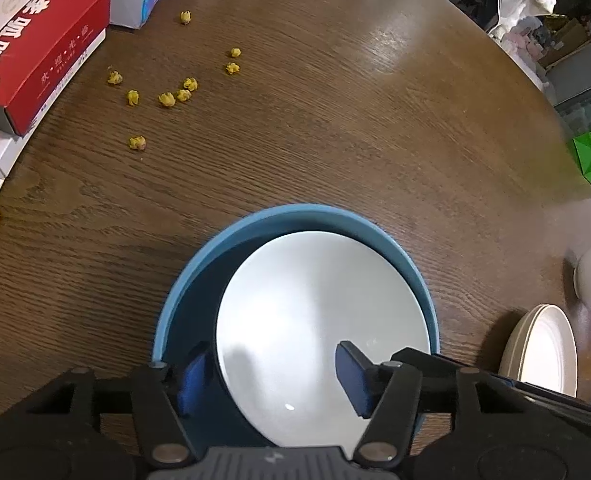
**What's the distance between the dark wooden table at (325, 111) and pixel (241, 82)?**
0.077 metres.

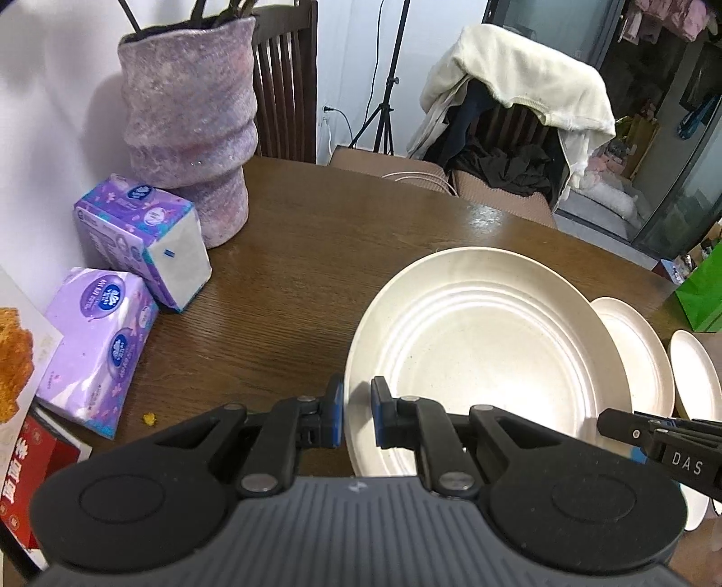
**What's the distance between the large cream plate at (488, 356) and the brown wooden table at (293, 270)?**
0.237 metres.

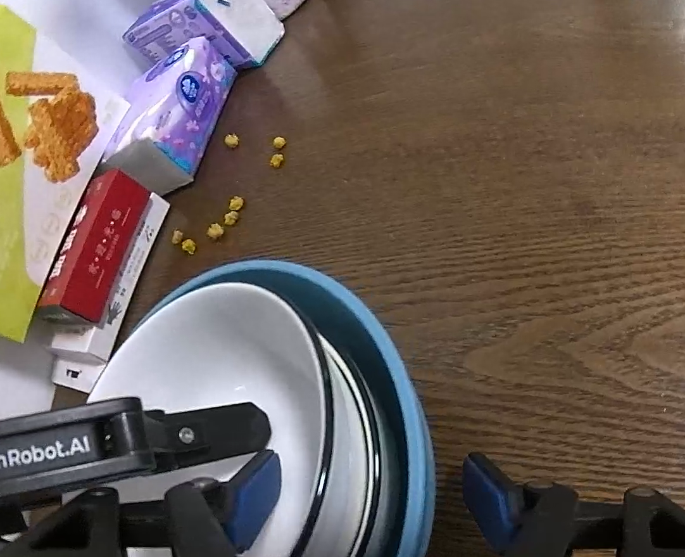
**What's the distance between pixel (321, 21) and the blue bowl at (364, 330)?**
0.403 metres.

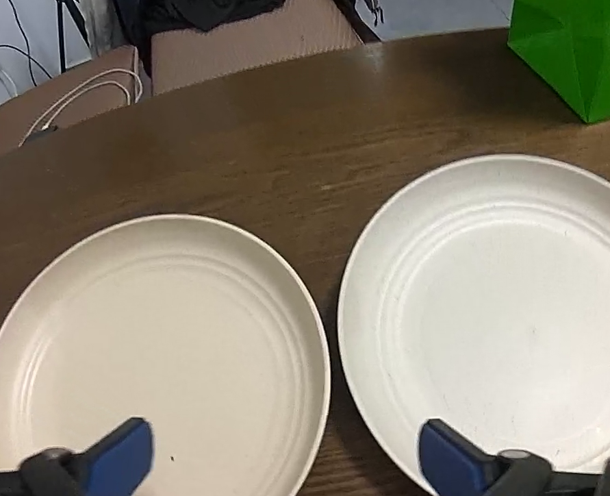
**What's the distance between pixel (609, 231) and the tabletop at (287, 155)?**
0.216 metres.

